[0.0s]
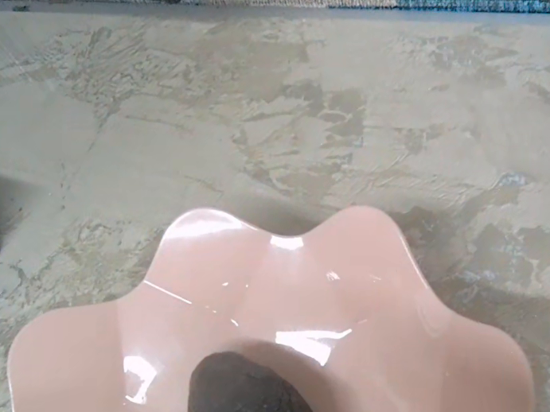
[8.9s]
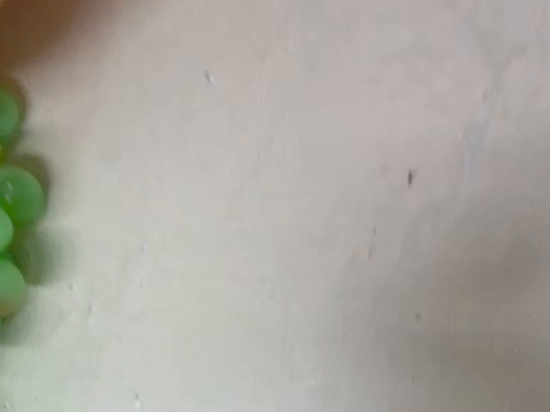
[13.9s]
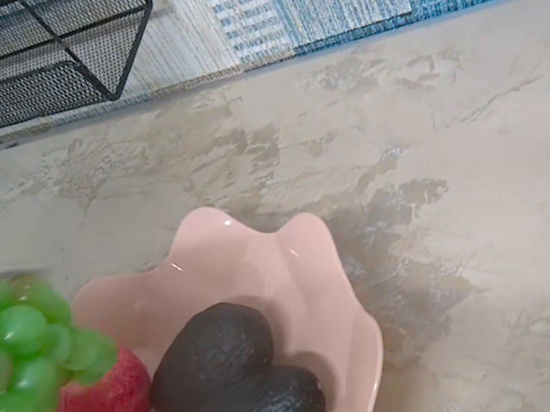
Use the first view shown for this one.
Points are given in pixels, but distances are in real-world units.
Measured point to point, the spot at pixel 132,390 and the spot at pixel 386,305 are 0.143 m apart.
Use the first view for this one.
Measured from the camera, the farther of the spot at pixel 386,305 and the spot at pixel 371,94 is the spot at pixel 371,94.
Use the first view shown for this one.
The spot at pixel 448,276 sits 0.298 m from the camera.
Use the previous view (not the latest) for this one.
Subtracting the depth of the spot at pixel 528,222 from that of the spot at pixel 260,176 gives 0.036 m.
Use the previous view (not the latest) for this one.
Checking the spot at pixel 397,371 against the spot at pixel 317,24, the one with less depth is the spot at pixel 397,371.
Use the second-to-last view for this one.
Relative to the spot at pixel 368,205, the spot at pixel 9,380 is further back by 0.046 m.
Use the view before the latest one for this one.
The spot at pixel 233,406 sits 0.178 m from the camera.
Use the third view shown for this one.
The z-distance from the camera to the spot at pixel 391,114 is 0.459 m.
